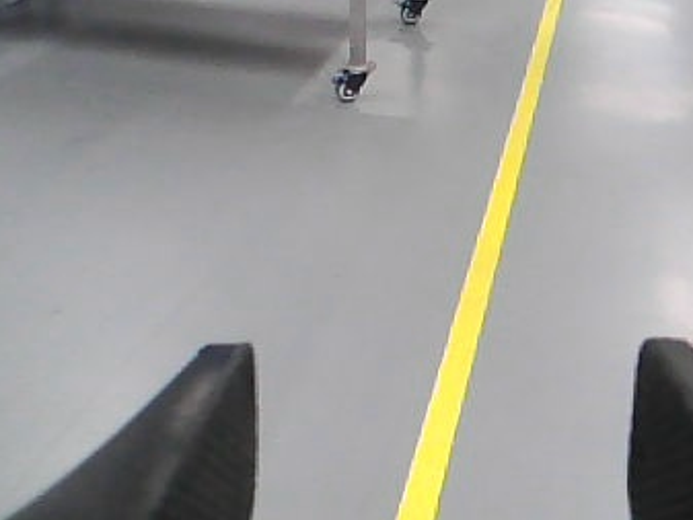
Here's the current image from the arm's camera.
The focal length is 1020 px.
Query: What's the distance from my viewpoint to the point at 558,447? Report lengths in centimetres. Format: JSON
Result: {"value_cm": 167.3}
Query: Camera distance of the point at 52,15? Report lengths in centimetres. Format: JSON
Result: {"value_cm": 353.2}
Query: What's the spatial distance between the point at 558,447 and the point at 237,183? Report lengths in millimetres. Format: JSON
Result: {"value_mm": 1105}
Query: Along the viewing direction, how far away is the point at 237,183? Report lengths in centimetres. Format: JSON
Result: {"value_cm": 245.9}
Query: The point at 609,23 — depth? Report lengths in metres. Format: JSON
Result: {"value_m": 3.496}
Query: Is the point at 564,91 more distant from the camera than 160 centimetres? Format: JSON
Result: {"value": true}
